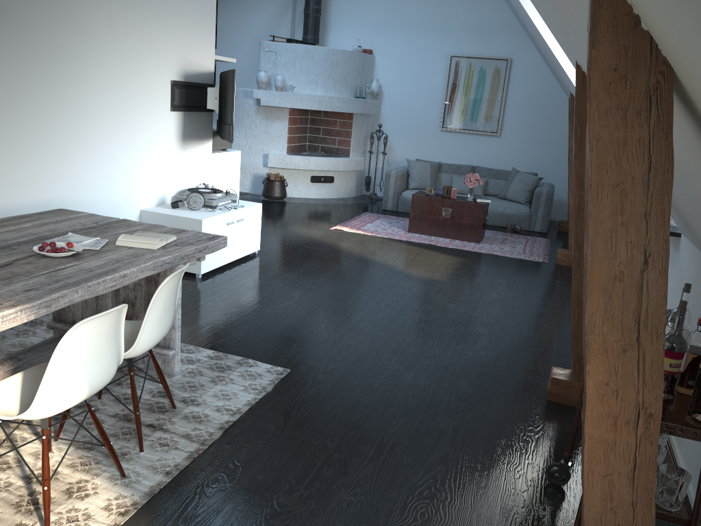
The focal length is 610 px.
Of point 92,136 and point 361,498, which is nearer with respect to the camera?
point 361,498

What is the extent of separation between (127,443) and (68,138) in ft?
8.25

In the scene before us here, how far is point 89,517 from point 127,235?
1303mm

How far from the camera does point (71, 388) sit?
2055 mm

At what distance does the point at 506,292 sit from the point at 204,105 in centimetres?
333

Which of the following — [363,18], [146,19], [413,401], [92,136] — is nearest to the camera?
[413,401]

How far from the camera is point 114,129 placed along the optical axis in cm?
470

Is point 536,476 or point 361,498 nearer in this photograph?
point 361,498

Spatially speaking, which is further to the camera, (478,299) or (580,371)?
(478,299)

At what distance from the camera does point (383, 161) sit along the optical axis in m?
9.98

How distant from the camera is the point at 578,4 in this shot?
1787mm

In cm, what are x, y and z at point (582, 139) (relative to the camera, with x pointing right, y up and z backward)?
(120, 64, -313)

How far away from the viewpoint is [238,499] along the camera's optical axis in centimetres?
239

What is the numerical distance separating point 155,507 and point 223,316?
209 cm

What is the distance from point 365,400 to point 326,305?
152 centimetres

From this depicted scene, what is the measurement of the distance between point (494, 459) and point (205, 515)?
1340mm

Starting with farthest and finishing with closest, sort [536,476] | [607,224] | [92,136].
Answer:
[92,136]
[536,476]
[607,224]

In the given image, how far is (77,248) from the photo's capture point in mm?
2746

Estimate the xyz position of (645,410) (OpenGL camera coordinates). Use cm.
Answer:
(62, -31, -127)

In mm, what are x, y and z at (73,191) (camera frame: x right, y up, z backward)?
(-2008, 519, -4403)

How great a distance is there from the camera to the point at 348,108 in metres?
9.52

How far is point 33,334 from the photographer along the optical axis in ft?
12.2

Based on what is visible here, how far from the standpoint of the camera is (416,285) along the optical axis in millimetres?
5491
